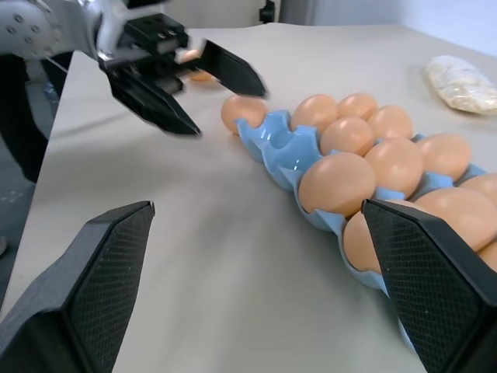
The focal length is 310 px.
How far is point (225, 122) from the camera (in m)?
0.292
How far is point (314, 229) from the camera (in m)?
0.219
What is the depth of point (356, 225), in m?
0.170
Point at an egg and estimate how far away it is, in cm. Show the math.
Position in the image: (337, 183)
Edges: (301, 179), (374, 187)
Span in pixels = √((374 − 301)² + (187 − 179)²) = 73 px
True span ≈ 4.5 cm
Distance from the camera = focal length × true span / span in pixels = 310 × 4.5 / 73 = 19.1 cm
